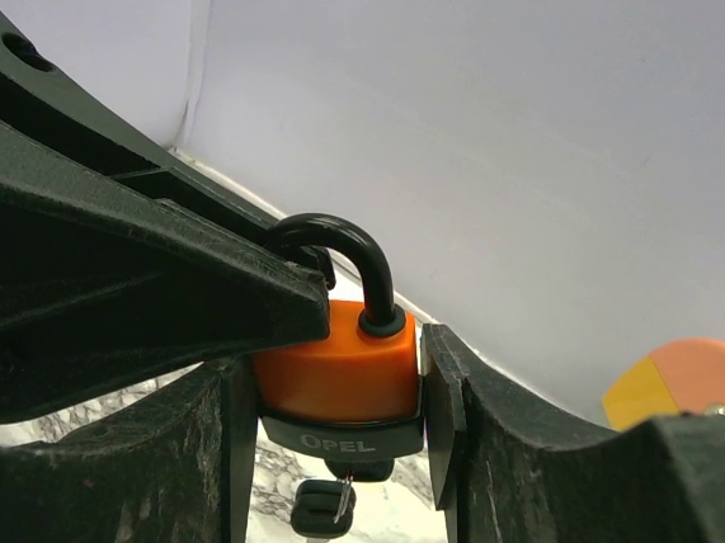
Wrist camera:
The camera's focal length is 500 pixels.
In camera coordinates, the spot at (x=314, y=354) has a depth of 5 in.
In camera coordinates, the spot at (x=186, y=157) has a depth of 33 in.
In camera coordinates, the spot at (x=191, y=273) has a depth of 4 in.
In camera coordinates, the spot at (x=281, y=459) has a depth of 19 in.
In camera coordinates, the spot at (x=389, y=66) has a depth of 24 in.
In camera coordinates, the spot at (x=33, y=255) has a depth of 4 in.
